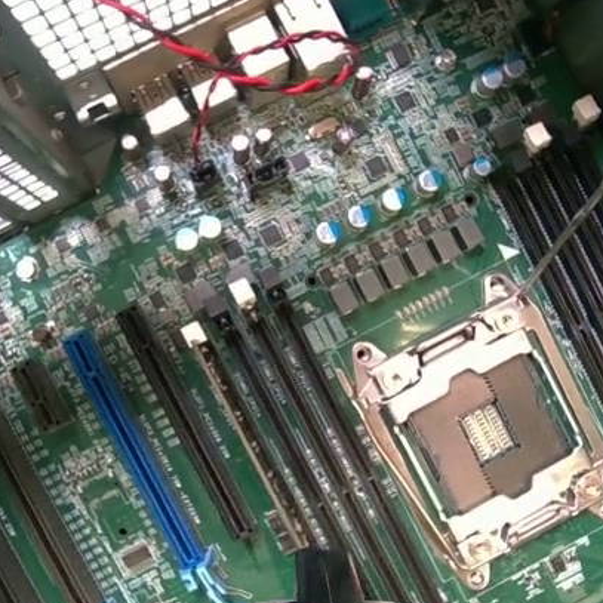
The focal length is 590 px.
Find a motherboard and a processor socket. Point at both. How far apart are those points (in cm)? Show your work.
Motherboard: pixel (267, 351), depth ≈ 20.8 cm
Processor socket: pixel (480, 422), depth ≈ 21.8 cm
Gap in the image plane ≈ 8.4 cm
Depth gap = 21.8 − 20.8 = 1.0 cm
Total distance = √(gap in the image plane² + depth gap²) = √(8.4² + 1.0²) = 8.5 cm
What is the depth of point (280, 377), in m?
0.209
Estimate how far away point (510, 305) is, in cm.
21.3
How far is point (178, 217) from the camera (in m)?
0.212
